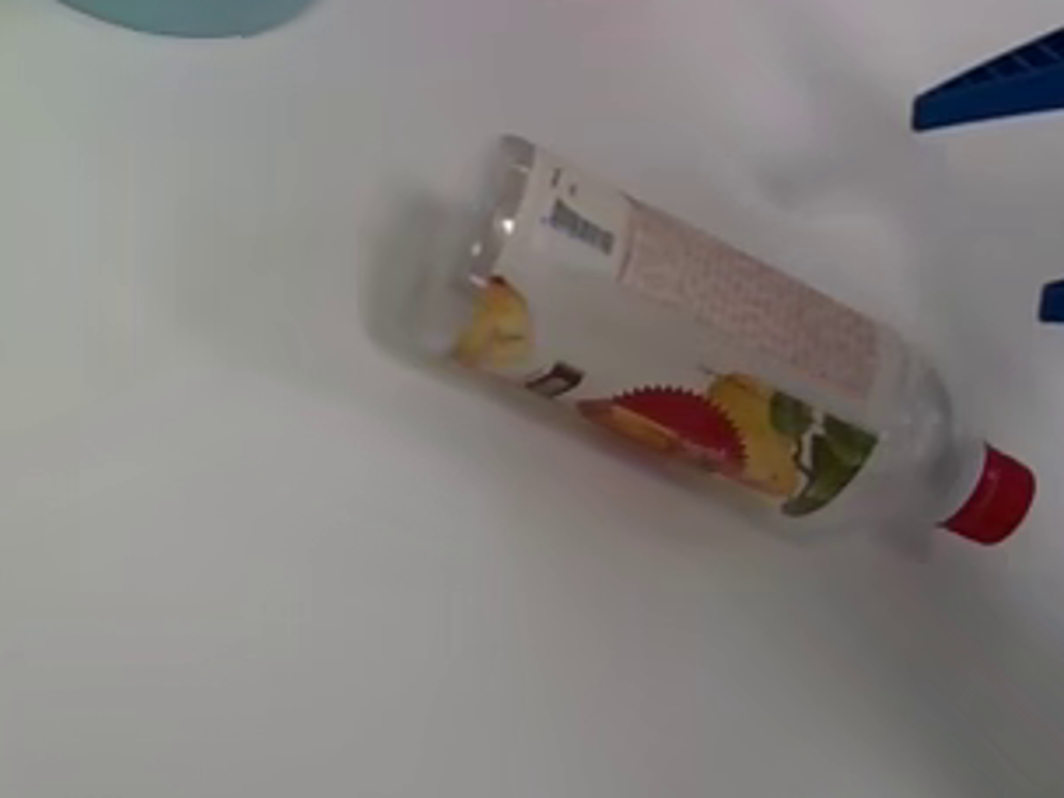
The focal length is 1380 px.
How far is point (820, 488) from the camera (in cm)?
42.6
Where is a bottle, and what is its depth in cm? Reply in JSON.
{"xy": [617, 313], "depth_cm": 40.1}
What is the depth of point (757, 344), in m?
0.407
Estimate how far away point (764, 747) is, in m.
0.424
